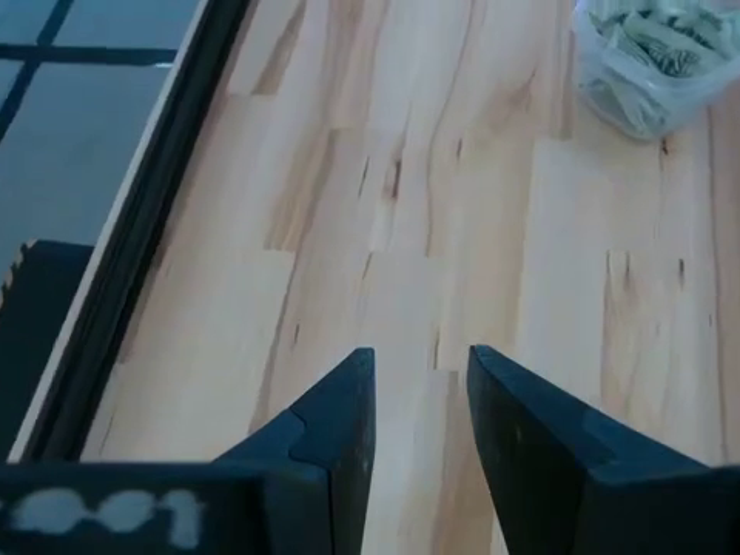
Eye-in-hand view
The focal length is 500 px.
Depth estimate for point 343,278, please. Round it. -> I'd estimate 0.29 meters.
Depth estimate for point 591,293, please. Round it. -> I'd estimate 0.26 meters.
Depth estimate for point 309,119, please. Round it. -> I'd estimate 0.34 meters.
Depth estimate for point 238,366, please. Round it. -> I'd estimate 0.28 meters.
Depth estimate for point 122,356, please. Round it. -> I'd estimate 0.30 meters.
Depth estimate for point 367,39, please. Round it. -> I'd estimate 0.36 meters.
